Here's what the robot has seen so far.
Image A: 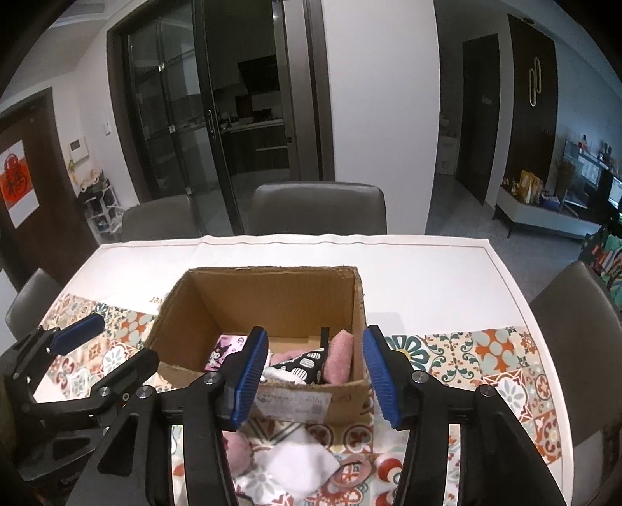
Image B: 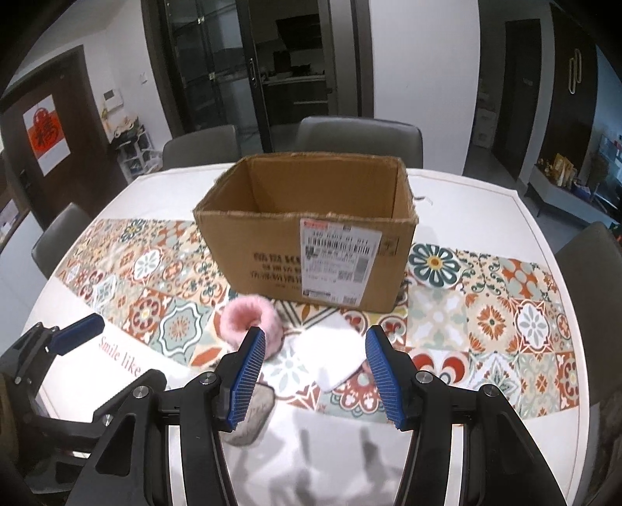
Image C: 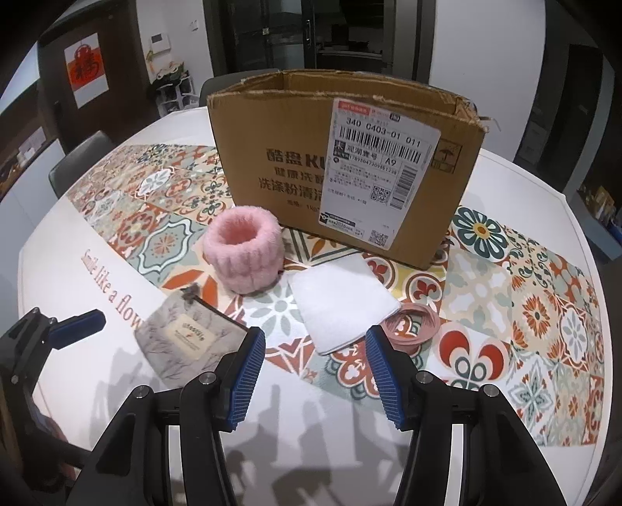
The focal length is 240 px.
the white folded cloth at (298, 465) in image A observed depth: 8.7 inches
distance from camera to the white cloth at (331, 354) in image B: 10.6 inches
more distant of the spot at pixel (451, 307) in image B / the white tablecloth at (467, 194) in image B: The white tablecloth at (467, 194) in image B
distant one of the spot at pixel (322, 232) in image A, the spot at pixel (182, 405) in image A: The spot at pixel (322, 232) in image A
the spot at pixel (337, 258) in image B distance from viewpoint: 9.3 inches
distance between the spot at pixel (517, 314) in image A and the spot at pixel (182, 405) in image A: 21.2 inches
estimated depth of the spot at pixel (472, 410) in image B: 2.4 inches
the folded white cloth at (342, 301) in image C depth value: 7.9 inches
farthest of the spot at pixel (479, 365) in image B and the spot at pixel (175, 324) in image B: The spot at pixel (175, 324) in image B
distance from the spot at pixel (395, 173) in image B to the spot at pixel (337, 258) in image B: 6.1 inches
